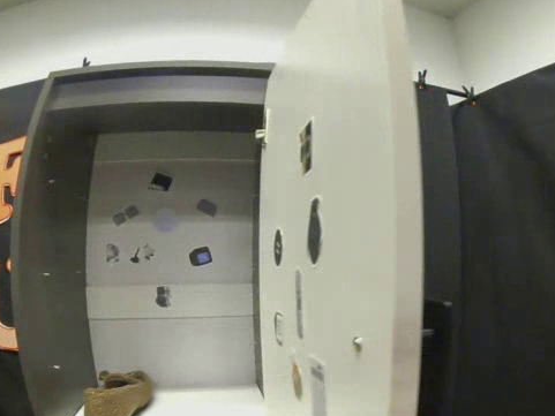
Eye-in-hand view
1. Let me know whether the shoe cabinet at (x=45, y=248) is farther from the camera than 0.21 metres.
Yes
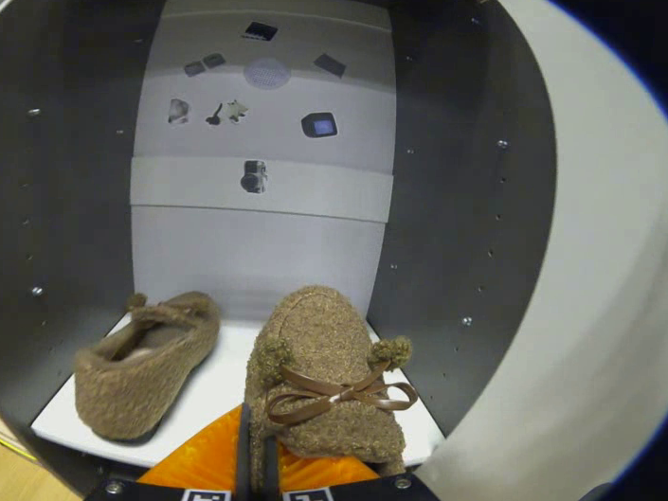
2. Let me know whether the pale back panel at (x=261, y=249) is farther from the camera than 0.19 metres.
Yes
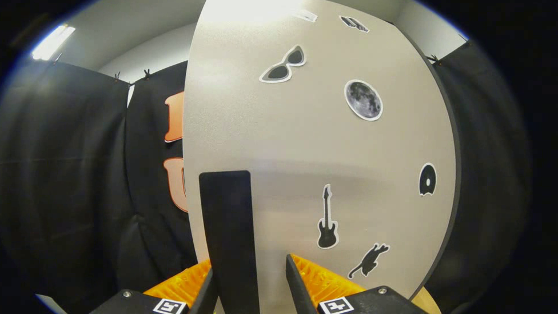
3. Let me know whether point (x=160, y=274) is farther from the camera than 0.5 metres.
Yes
